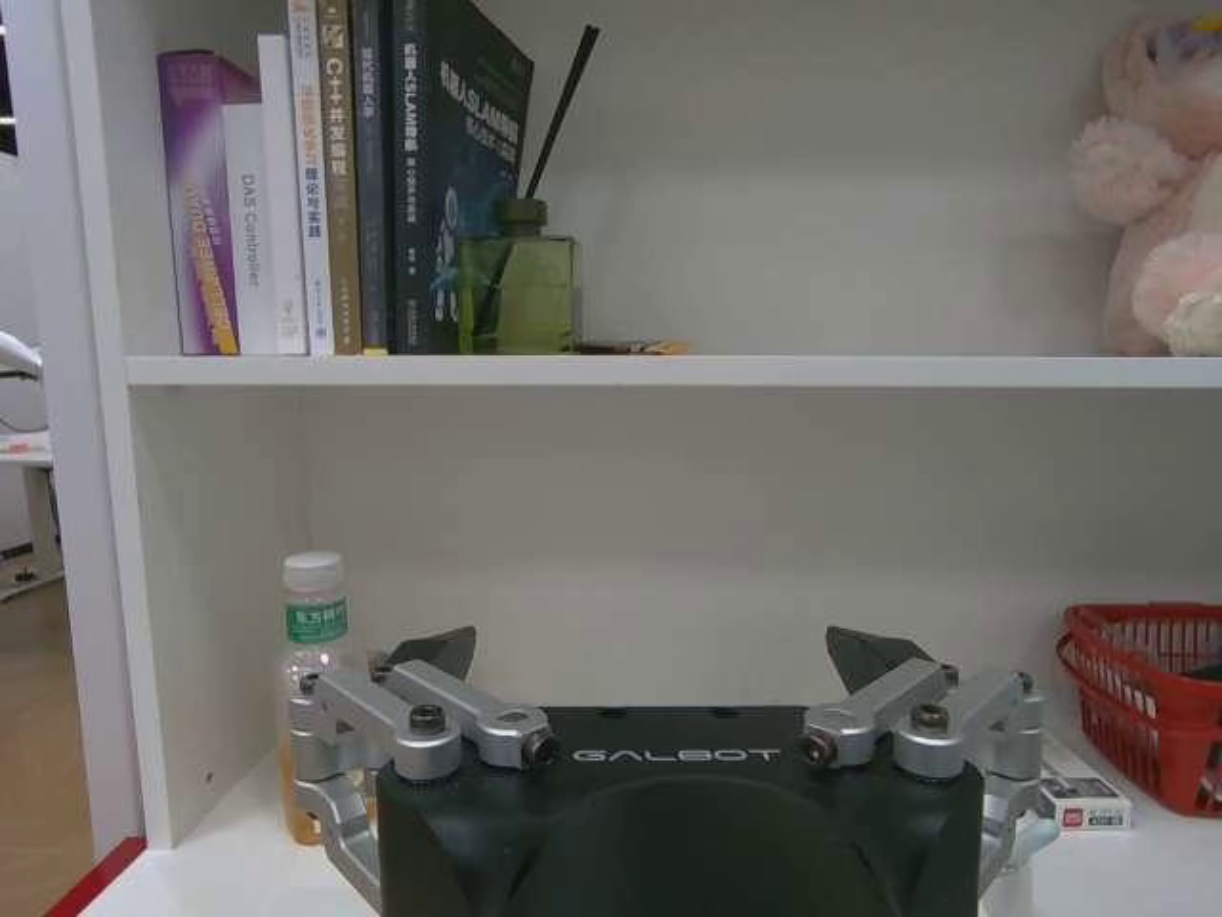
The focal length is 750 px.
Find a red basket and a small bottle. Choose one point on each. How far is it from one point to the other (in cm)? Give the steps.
Red basket: at (1152, 717), depth ≈ 57.2 cm
Small bottle: at (520, 285), depth ≈ 57.5 cm
Gap across the image ≈ 58.8 cm
Depth gap = 57.5 - 57.2 = 0.3 cm
Distance = √(gap across the image² + depth gap²) = √(58.8² + 0.3²) = 58.8 cm
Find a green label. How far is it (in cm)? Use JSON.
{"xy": [312, 621], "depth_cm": 52.7}
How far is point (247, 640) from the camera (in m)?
0.630
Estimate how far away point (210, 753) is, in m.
0.577
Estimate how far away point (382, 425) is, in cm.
72.6
